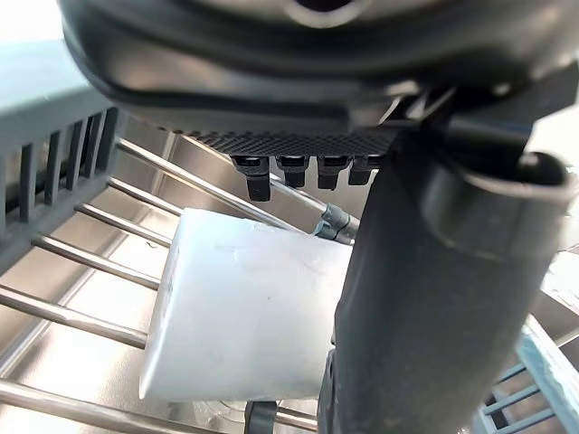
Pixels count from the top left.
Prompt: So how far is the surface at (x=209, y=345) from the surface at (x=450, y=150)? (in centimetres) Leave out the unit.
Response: 10.1

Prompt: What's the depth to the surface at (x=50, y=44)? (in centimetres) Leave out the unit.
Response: 15.1

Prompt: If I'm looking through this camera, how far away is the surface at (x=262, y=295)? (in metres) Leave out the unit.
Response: 0.114

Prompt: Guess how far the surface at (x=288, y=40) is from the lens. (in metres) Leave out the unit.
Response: 0.040

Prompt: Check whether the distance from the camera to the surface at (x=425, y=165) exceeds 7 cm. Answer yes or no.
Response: no

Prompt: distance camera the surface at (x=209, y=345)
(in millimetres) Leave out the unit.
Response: 103

